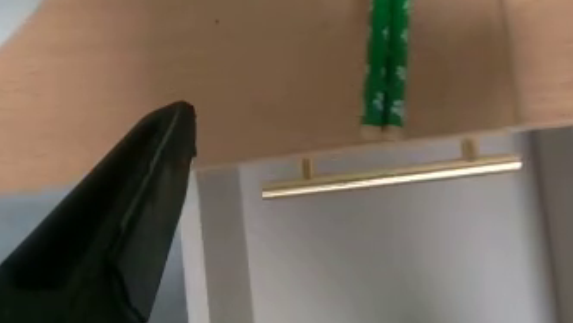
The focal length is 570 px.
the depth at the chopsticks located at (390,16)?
19.0 cm
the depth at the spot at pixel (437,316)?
59.8 cm
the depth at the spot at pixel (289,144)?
20.2 cm
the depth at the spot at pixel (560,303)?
56.9 cm
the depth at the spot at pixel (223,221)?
54.8 cm
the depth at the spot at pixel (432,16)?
19.7 cm
